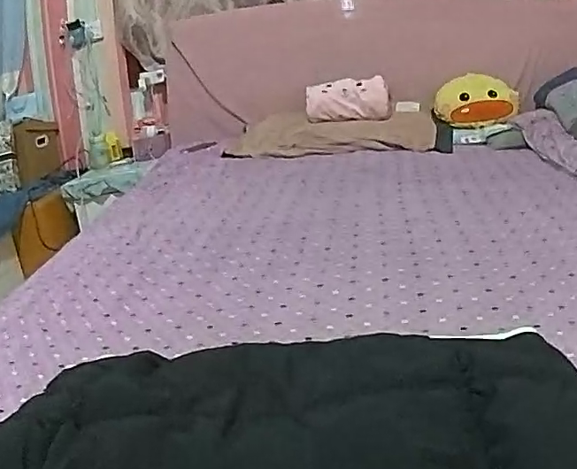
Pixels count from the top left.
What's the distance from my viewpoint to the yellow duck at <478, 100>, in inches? about 70.8 in
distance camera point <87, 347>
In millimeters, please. about 731 mm
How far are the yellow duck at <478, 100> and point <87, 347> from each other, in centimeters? about 154.1 cm
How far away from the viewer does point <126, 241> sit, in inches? about 45.3 in
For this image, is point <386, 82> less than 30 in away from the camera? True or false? false
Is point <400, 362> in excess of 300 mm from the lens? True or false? true
